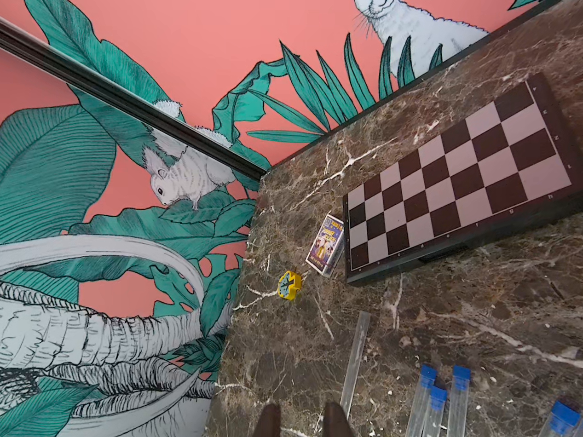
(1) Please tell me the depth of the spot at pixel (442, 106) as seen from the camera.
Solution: About 44.2 cm.
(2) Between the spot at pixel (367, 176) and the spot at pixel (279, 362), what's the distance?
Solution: About 34.2 cm.
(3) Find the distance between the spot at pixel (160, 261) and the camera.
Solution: About 72.5 cm.
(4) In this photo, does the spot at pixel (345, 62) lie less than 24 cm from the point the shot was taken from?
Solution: No.
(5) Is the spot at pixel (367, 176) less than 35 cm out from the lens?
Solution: No.
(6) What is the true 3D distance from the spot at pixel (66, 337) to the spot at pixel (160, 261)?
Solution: About 21.8 cm.
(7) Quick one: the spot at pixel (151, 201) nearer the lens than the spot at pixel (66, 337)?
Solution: No.
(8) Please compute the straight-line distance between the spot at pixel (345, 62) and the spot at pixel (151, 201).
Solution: About 51.3 cm.
